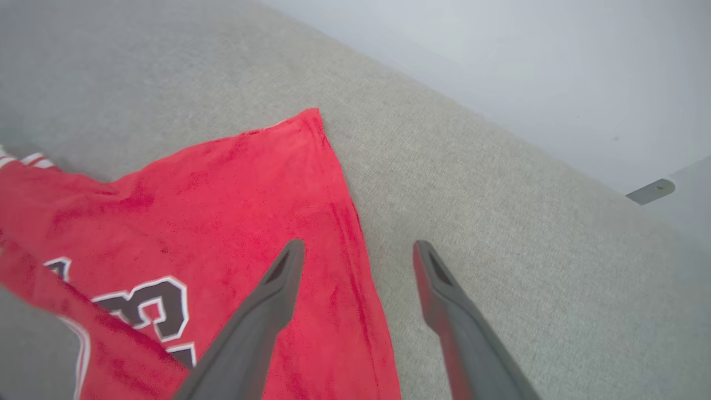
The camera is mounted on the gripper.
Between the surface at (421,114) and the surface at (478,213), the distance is 13.1 centimeters.
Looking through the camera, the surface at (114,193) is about 23.3 centimeters away.
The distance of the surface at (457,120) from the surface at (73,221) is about 37.8 centimeters.
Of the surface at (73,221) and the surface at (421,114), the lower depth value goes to the surface at (73,221).
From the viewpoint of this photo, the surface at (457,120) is 32.4 centimeters away.
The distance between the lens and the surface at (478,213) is 26.6 centimeters.
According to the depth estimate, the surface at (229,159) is 25.9 centimeters from the camera.
